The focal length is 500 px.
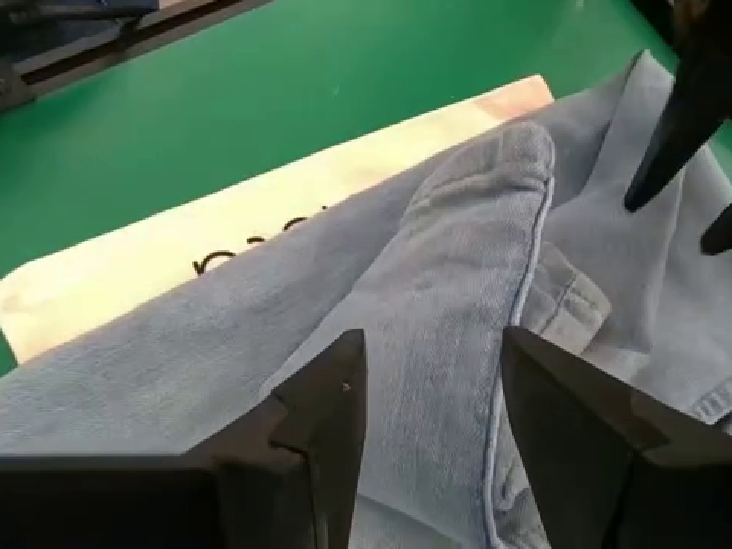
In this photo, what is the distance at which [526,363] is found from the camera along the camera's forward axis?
8.7cm

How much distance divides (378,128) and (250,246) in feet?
0.341

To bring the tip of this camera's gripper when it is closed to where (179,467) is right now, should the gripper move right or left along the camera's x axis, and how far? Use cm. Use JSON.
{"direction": "left", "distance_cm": 2.7}

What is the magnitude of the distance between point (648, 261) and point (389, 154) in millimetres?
143

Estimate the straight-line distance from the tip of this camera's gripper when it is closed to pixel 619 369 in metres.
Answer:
0.153

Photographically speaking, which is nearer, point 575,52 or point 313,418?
point 313,418

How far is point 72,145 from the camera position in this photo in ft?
0.746

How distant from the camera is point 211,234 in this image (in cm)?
22.9

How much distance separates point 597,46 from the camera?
0.354 m

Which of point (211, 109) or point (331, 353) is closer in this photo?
point (331, 353)

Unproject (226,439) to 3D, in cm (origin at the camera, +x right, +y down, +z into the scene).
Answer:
(-1.7, 2.0, 6.1)

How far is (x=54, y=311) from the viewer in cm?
20.1

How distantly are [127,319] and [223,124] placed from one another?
112 millimetres

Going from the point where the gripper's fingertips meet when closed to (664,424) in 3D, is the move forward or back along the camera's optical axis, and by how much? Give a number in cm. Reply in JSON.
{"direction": "back", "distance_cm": 4.7}

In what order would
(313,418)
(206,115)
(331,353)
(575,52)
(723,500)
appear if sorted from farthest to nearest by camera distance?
(575,52) > (206,115) > (331,353) > (313,418) > (723,500)

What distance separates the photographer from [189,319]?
0.651 feet

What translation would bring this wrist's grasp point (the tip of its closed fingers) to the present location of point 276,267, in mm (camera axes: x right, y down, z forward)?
(-52, -22, 103)

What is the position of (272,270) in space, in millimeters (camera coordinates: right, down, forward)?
(-40, -2, 211)

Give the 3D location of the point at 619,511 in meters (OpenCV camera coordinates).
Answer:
(0.032, 0.030, 0.061)

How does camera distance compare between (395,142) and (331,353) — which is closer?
(331,353)

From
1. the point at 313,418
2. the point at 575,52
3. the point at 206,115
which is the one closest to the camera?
the point at 313,418

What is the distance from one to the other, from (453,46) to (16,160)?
25.0cm

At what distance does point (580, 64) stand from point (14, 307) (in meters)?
0.363

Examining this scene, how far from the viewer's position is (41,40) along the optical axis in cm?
21.5

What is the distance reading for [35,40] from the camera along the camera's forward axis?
213 millimetres

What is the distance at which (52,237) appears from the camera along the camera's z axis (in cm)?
21.4

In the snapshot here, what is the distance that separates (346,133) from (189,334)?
0.140m
